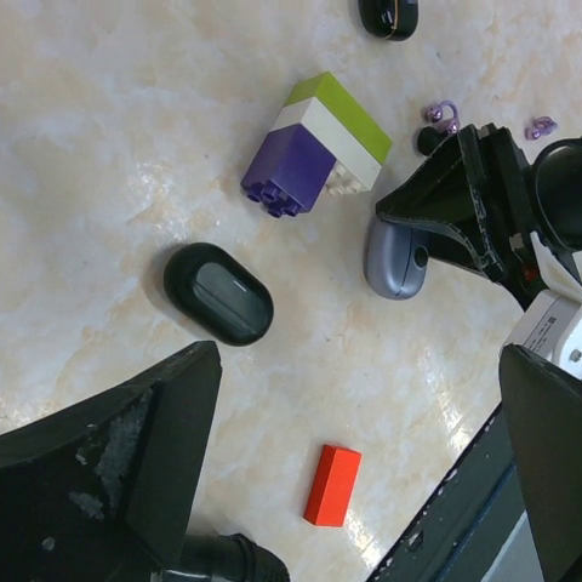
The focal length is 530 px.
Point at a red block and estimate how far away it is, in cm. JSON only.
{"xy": [341, 460], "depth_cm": 34.8}
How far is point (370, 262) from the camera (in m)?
0.363
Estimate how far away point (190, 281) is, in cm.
26.2
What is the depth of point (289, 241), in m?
0.326
